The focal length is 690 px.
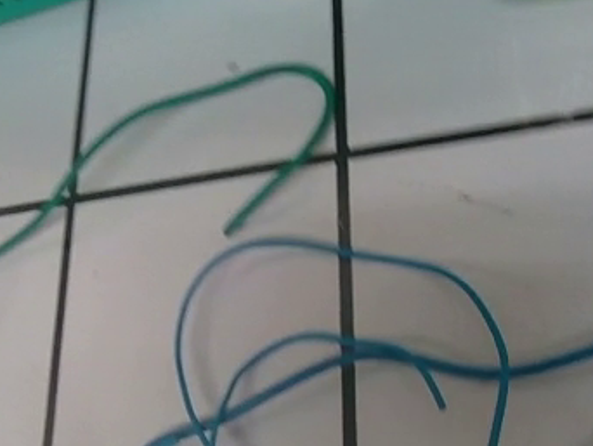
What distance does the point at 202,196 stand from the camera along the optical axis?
0.229 meters

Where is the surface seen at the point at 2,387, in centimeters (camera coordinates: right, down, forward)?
(-10.2, 5.7, 22.3)

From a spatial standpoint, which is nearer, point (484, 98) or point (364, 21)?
point (484, 98)

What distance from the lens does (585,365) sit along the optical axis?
0.584 ft

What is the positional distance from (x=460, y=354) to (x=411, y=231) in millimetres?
38

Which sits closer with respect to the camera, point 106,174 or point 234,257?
point 234,257

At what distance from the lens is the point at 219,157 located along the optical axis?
233 millimetres

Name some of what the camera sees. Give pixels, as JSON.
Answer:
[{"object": "blue cable", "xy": [342, 255]}, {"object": "green cable", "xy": [65, 190]}]

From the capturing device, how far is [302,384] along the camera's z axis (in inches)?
7.69

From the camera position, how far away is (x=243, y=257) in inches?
8.50

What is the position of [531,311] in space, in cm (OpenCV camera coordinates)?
(6.1, 2.3, 18.6)

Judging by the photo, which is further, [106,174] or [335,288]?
[106,174]

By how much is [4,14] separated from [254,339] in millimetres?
178

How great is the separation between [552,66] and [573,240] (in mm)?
53

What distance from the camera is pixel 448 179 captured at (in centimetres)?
20.7

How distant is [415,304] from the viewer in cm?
19.5

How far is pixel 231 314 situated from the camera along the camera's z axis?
0.688 feet

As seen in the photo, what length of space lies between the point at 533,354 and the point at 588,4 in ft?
0.341
